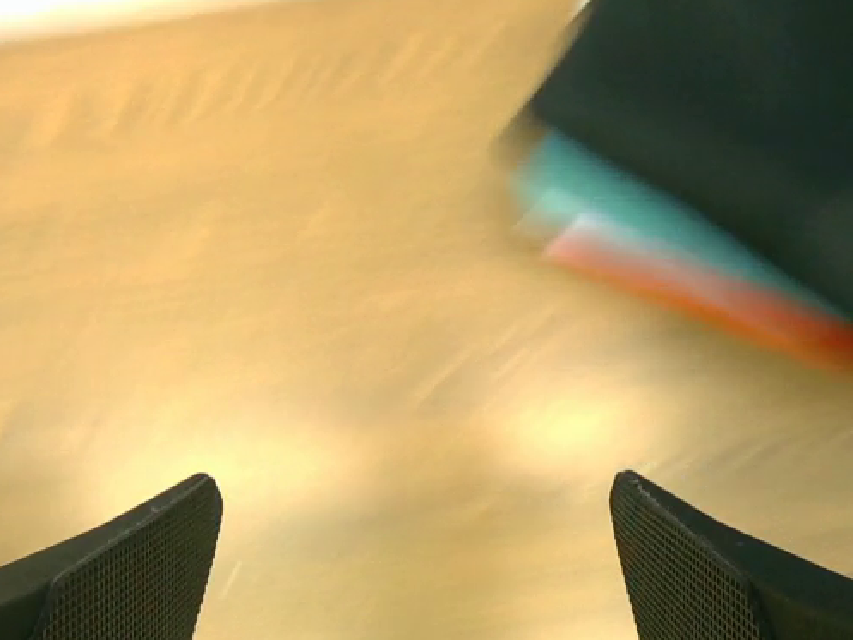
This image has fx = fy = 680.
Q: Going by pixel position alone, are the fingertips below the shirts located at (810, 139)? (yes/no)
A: Yes.
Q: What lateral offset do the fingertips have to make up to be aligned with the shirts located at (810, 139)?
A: 6.0 in right, approximately.
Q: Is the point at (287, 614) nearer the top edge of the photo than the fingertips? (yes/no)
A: No.
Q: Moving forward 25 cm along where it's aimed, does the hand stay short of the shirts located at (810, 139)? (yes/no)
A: No.
